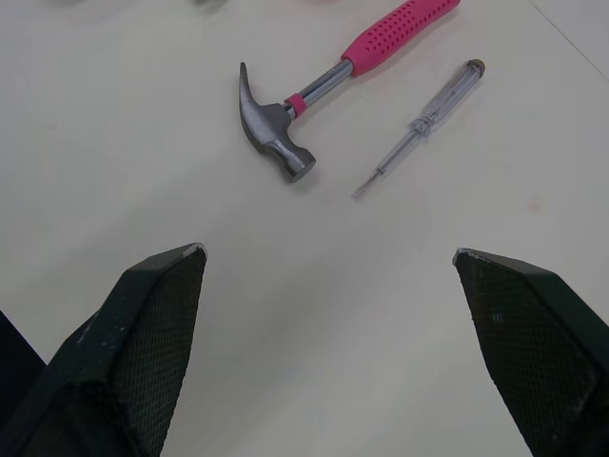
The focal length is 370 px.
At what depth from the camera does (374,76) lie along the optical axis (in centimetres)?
23.3

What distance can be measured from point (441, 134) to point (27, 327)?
252 mm

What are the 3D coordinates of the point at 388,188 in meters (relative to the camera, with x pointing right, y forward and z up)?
(0.049, 0.221, 0.024)

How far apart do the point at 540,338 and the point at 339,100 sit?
189 mm

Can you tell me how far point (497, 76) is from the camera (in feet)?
0.811

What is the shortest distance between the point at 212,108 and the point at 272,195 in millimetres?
62

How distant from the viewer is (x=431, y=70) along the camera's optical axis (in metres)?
0.239

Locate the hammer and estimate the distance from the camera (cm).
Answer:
(326, 82), 22.2 cm

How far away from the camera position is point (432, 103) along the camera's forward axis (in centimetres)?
23.5

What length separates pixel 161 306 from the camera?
70 mm

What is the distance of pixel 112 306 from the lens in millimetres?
64

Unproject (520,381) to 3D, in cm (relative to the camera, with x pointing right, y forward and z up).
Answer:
(4.3, 7.3, -3.0)

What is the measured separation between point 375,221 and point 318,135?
6.1 centimetres

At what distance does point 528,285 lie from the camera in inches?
2.80

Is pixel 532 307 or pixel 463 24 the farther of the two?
pixel 463 24

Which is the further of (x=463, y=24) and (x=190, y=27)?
(x=463, y=24)

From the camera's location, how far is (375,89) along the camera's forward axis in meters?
0.232

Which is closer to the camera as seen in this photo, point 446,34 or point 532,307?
point 532,307
